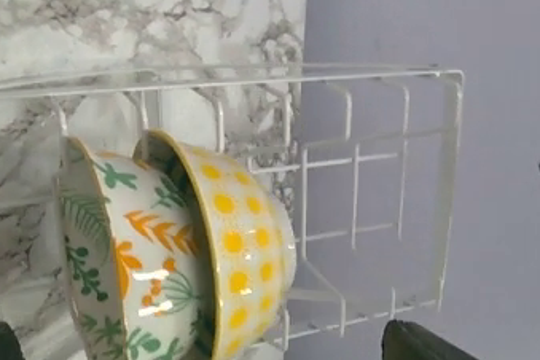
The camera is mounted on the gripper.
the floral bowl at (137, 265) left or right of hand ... left
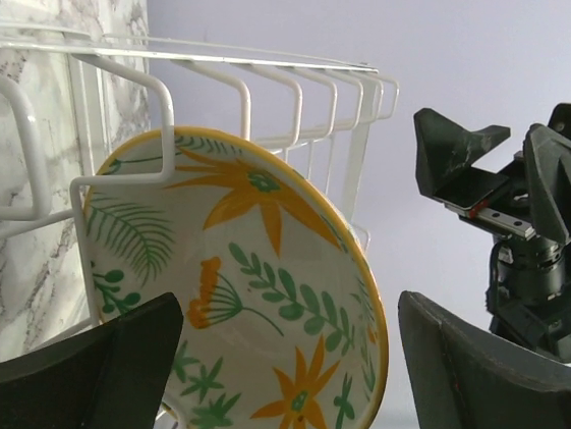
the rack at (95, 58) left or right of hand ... left
